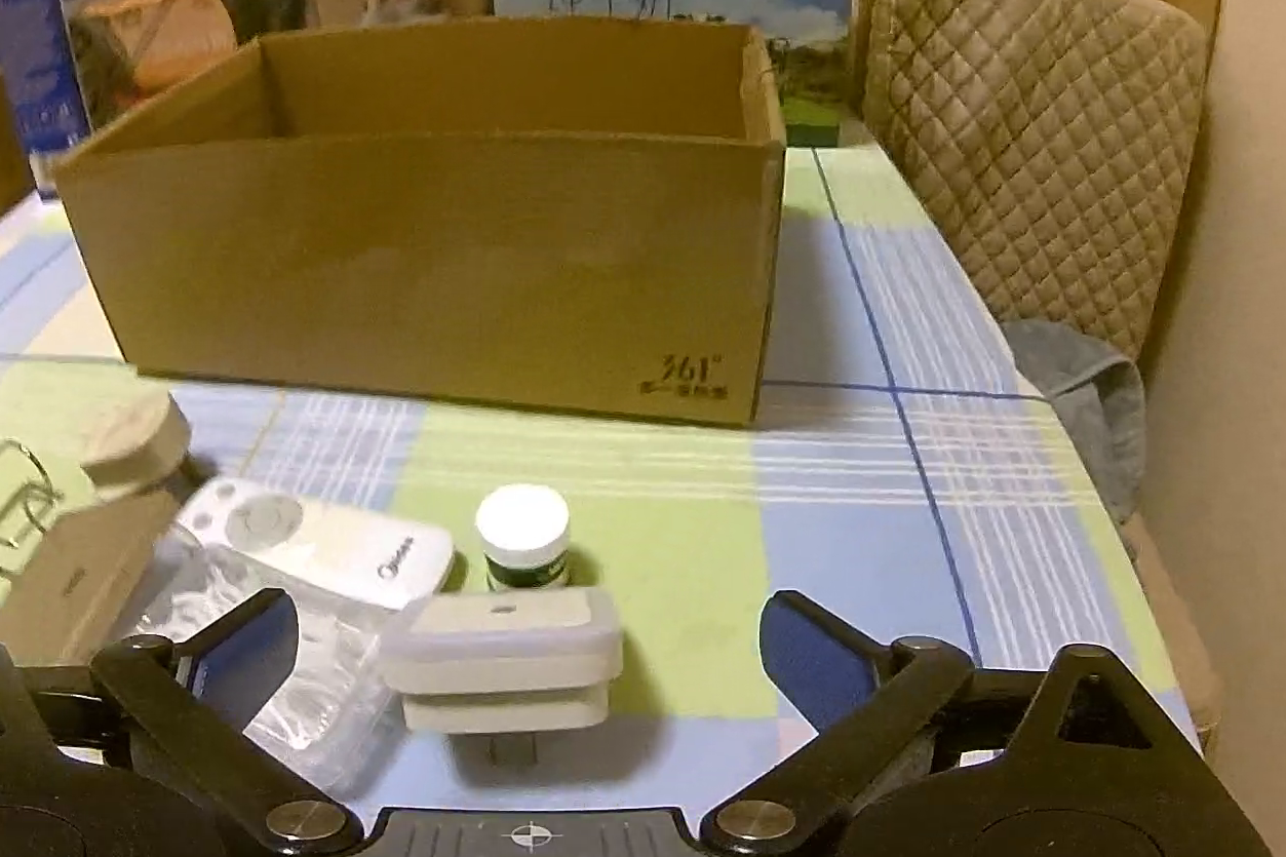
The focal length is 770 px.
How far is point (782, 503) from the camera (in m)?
0.288
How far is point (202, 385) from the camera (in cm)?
37.8
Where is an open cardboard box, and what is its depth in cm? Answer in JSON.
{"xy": [430, 260], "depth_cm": 29.7}
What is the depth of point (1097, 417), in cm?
60.4
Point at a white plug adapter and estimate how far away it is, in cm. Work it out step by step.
Location: (507, 655)
Opposite edges: (378, 672), (623, 654)
Span in the image = √((623 − 378)² + (672 − 654)²) = 246 px
Actual span ≈ 6.2 cm
Depth = focal length × actual span ÷ span in the image = 770 × 6.2 ÷ 246 = 19.4 cm
